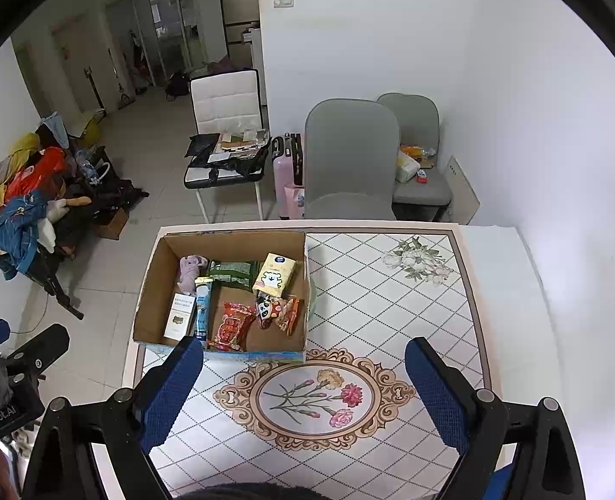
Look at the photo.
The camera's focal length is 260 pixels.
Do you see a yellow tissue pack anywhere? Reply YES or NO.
YES
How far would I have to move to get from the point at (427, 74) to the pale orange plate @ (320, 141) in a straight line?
This image doesn't seem to have a pale orange plate in it.
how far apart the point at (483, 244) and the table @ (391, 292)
roughly 38.1 cm
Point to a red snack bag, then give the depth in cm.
(231, 327), 51.8 cm
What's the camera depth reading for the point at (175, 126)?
roughly 254.5 cm
